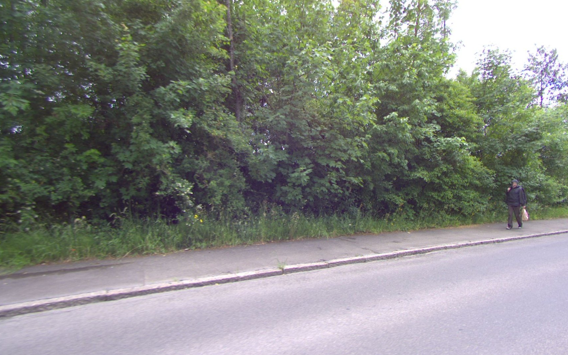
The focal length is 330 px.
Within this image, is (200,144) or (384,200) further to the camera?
(384,200)

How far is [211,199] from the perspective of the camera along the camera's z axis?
7.09 meters

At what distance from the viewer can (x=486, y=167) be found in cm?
1378

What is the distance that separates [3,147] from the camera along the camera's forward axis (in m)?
5.39

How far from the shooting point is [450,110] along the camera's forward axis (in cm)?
1151

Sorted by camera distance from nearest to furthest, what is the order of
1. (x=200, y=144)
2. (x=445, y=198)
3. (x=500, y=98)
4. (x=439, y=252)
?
(x=439, y=252) → (x=200, y=144) → (x=445, y=198) → (x=500, y=98)

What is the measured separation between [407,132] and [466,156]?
11.5ft

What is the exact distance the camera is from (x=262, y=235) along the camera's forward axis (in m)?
7.61

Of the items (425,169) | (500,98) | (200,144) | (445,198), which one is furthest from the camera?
(500,98)

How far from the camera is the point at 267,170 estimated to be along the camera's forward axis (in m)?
8.09

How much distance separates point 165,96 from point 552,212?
61.7 feet

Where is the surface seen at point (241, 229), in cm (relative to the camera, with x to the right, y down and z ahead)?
(-100, 117, 752)

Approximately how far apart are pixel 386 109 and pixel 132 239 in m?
8.13

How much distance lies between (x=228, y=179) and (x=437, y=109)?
8165mm

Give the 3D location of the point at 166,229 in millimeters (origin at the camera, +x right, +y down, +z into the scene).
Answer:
(-2491, 1049, 6784)

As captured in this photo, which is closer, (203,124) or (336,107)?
(203,124)

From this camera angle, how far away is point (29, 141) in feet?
21.8

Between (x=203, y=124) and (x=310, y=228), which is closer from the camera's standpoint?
(x=203, y=124)

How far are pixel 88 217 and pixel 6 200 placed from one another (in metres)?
1.56

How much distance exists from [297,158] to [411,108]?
3.79m

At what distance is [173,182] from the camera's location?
6.52 m

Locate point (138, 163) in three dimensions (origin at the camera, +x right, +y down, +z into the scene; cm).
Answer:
(-278, -26, 615)

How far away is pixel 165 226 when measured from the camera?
6549mm
